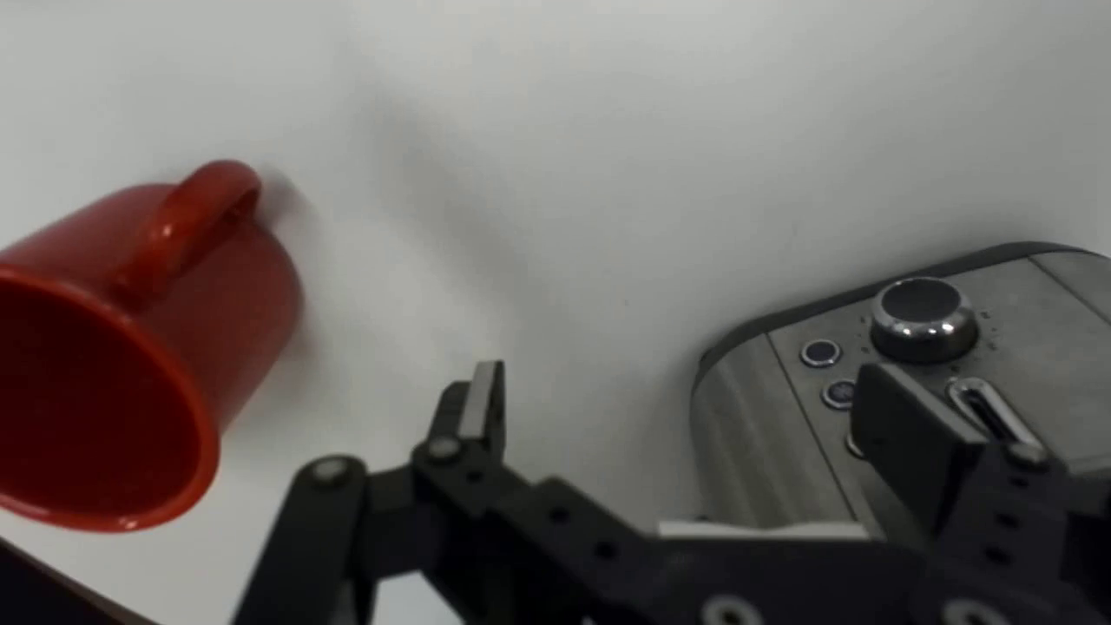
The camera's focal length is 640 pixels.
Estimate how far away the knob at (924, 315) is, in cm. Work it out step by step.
Physical span: about 2.6 cm
Edge pixels: (924, 277), (924, 364)
Span in pixels = 364 - 277 = 87 px
Distance = focal length * physical span / span in pixels = 640 * 2.6 / 87 = 19.1 cm
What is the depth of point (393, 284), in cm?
23.8
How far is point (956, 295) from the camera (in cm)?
17.7
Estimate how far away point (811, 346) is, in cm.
20.1
